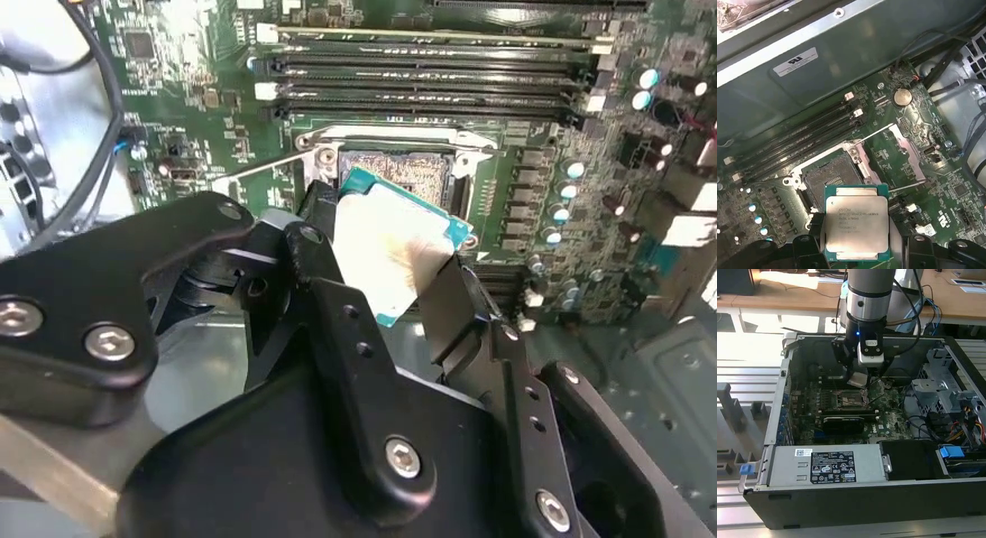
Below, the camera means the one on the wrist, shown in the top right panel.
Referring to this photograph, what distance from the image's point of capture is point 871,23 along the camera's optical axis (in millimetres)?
148

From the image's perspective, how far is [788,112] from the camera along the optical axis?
0.24 meters

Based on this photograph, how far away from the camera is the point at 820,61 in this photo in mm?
164

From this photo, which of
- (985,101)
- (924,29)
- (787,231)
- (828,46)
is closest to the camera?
(828,46)

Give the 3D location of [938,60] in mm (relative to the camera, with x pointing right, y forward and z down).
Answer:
(107, 277, -92)

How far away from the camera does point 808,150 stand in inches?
9.81

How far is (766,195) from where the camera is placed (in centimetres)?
24.0

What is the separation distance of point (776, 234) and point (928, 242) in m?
0.19

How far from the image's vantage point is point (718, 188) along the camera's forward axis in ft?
0.79

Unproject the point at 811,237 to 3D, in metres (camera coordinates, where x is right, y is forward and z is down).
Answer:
(-0.021, 0.113, 0.053)

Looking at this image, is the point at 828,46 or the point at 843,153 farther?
the point at 843,153

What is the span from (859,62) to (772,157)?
0.456 ft

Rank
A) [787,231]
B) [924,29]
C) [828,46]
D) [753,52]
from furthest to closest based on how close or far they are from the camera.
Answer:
[787,231] → [924,29] → [828,46] → [753,52]

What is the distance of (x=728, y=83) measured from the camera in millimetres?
107

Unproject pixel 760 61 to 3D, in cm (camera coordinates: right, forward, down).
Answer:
(-4.4, 10.7, -3.5)

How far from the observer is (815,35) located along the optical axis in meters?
0.11

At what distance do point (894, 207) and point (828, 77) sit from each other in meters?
0.15

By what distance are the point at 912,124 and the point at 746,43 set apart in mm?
195

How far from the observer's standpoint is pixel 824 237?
0.457 feet

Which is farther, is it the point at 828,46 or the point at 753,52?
the point at 828,46

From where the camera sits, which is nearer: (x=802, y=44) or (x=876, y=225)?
(x=802, y=44)

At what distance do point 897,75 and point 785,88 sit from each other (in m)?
0.14

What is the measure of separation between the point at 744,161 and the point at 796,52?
163mm
